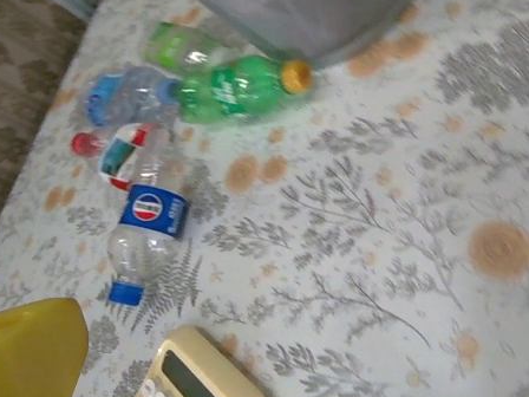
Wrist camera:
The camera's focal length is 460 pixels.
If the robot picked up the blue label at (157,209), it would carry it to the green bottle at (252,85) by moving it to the right in the frame.
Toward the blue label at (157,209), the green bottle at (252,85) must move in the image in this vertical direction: down.
